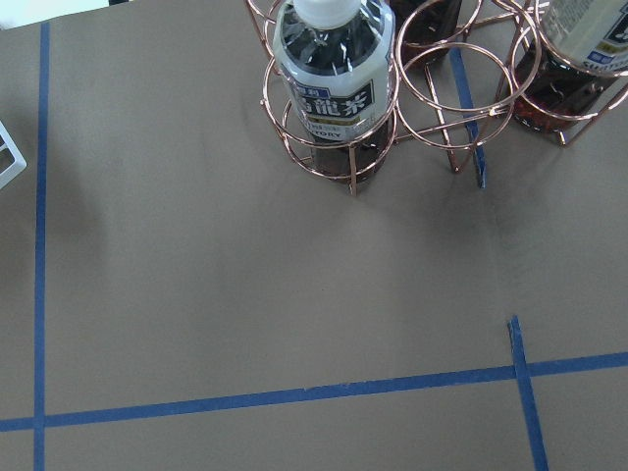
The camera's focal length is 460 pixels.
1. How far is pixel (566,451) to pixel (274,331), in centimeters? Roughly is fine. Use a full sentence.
A string stretched from pixel (566,451) to pixel (274,331) would measure 23 centimeters.
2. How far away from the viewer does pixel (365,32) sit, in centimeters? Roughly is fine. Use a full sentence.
The estimated depth of pixel (365,32) from the camera is 24 centimeters.
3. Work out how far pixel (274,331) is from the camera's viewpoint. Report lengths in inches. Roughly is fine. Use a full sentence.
Pixel (274,331) has a depth from the camera of 15 inches.
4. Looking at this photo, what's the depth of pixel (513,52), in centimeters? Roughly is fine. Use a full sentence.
Pixel (513,52) is at a depth of 35 centimeters.
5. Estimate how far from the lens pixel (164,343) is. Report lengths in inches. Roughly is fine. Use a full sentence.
From where the picture was taken, pixel (164,343) is about 15 inches away.
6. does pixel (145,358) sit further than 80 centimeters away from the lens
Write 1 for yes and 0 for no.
0
